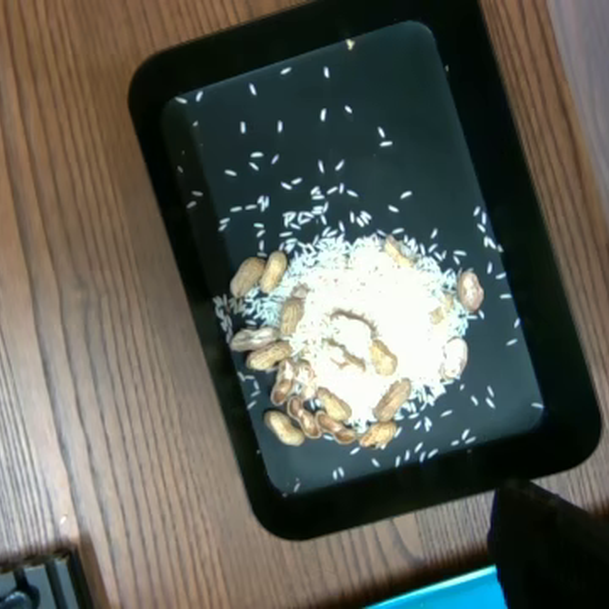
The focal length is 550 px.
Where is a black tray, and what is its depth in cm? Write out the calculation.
Position in the image: (416, 78)
Edges: (193, 309), (537, 206)
Size in pixels = √((537 - 193)² + (309 - 206)²) = 359 px
Physical size ≈ 19.3 cm
Distance = focal length × physical size / size in pixels = 550 × 19.3 / 359 = 29.6 cm
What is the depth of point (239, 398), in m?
0.328
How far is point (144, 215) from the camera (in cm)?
33.1
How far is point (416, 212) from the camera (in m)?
0.318
